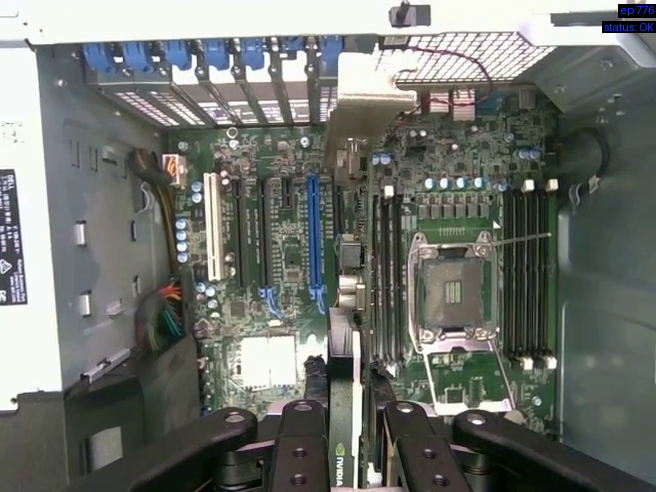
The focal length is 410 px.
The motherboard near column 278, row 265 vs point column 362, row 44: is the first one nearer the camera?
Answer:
No
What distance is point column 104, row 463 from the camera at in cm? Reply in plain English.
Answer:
Maybe 21.2 centimeters.
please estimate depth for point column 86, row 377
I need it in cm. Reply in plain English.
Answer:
I'd estimate 21.2 centimeters.
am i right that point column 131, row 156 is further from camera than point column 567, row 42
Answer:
Yes
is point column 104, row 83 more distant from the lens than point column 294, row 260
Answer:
No
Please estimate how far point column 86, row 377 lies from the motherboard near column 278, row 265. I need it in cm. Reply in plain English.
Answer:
It's about 16.2 centimeters.
